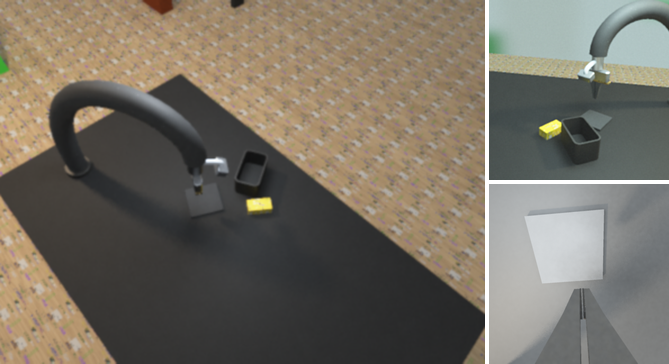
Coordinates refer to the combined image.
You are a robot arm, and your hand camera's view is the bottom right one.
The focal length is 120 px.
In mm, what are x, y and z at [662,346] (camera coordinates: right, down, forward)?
(228, 198, 318)

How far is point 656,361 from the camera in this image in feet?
1.159

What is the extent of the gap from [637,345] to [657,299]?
15.7 centimetres

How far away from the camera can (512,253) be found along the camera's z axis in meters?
0.194

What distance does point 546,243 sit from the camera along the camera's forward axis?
0.581ft

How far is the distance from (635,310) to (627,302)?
0.034 meters

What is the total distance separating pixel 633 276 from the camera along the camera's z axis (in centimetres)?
21.6

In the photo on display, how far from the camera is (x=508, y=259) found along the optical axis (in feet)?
0.652

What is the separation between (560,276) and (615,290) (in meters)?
0.111

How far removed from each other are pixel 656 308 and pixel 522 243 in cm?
29.5

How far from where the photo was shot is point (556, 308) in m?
0.251

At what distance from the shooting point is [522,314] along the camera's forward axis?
259mm

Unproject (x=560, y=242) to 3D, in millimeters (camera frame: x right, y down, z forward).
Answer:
(-28, -48, 176)

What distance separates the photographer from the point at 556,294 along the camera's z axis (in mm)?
233

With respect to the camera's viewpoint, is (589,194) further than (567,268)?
No

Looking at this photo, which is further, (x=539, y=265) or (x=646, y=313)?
(x=646, y=313)

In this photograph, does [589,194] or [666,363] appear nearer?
[589,194]
